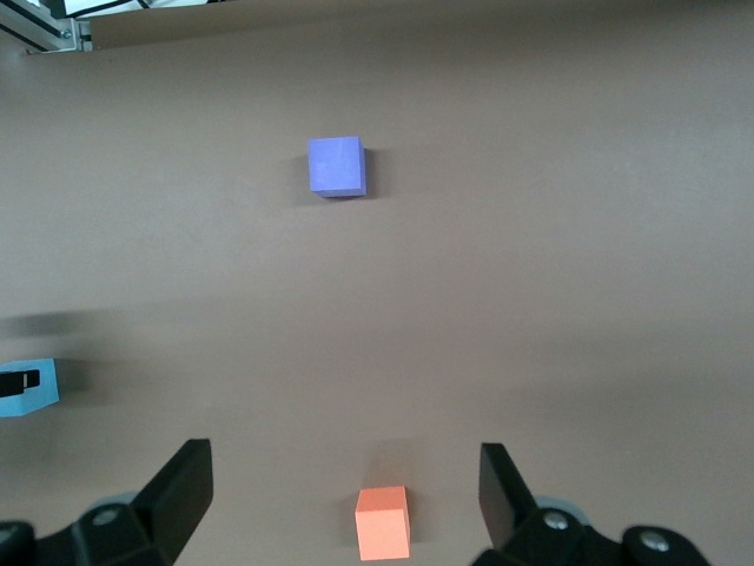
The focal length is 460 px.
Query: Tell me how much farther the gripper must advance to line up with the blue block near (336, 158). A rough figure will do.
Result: 38 centimeters
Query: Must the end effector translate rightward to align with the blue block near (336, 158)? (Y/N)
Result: N
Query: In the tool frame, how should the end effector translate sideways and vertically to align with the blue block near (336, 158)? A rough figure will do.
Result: left: 4 centimeters / up: 16 centimeters
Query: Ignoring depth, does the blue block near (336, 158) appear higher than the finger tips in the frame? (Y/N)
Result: Y
